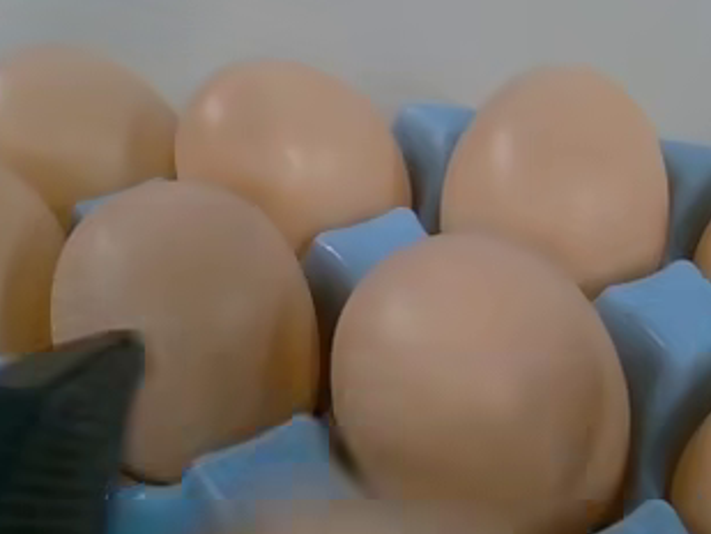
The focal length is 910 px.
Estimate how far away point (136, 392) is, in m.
0.107
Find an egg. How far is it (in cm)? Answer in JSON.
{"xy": [557, 171], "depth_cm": 14.5}
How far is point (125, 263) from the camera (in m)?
0.119
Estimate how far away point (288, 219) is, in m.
0.152
